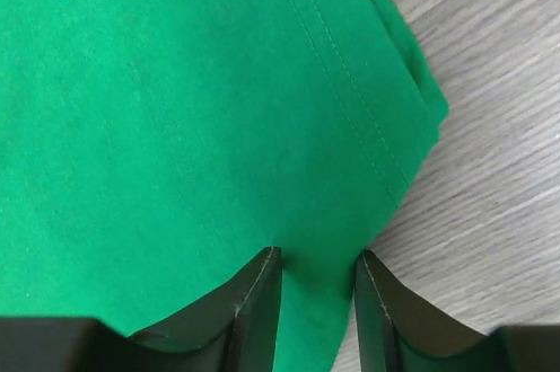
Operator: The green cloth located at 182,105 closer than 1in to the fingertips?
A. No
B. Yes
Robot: A
